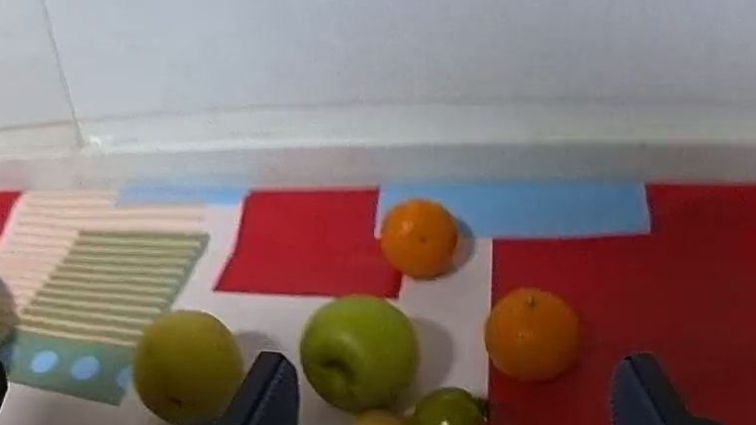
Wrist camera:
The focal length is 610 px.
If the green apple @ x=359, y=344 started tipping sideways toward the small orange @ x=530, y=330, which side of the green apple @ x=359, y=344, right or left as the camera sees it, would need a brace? right
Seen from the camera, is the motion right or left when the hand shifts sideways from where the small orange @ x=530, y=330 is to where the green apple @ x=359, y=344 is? left
